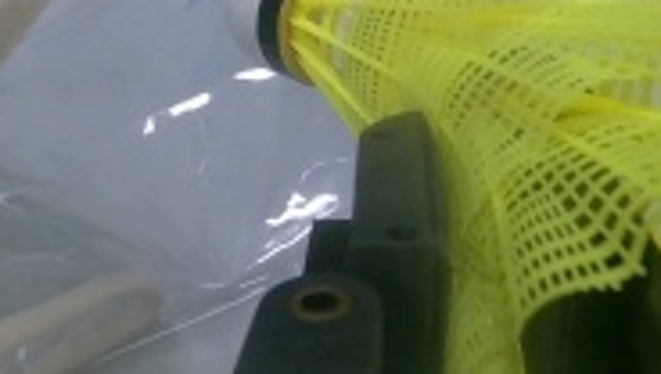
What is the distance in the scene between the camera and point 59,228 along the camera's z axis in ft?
1.107

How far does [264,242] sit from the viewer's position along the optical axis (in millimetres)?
317

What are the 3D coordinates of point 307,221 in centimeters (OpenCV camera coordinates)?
(-0.9, 1.3, 31.9)

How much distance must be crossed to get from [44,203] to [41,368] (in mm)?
83

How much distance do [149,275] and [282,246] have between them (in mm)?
51

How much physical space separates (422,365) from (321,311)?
0.013m

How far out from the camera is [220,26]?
400 millimetres

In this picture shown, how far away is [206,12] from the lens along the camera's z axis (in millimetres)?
409

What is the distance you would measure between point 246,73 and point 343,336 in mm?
318

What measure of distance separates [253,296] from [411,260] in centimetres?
23.3

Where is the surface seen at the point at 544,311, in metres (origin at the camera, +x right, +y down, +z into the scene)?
(0.021, 0.012, 0.076)

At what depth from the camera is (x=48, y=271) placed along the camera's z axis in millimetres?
325

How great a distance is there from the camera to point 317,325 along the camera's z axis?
68 mm

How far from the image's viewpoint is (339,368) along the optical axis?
6.3cm

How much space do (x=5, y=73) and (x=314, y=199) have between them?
189 mm

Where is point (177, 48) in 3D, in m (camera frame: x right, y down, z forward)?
(-0.076, -0.070, 0.397)

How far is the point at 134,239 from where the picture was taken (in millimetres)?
326

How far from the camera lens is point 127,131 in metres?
0.366
